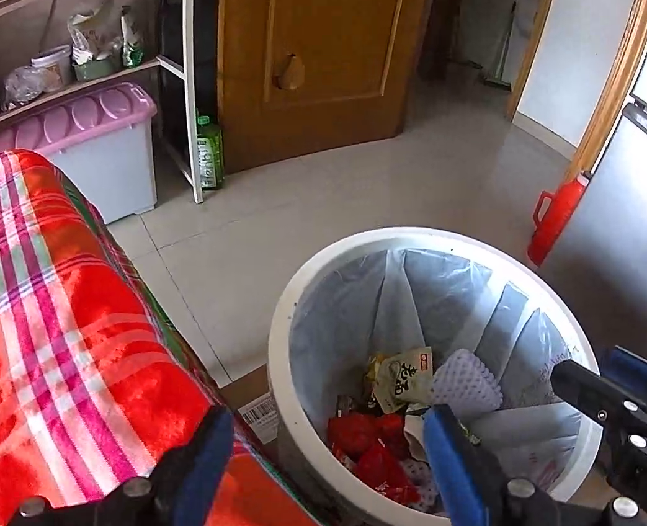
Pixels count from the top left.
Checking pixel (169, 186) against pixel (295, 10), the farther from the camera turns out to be pixel (169, 186).
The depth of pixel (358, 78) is 125.8 centimetres.
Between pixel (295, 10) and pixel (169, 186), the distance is 67.0 centimetres.
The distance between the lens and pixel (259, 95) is 109.1 centimetres.
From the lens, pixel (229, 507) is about 11.2 centimetres away.
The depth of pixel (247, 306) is 83.4 centimetres.
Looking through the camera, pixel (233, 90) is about 103.0 centimetres away.
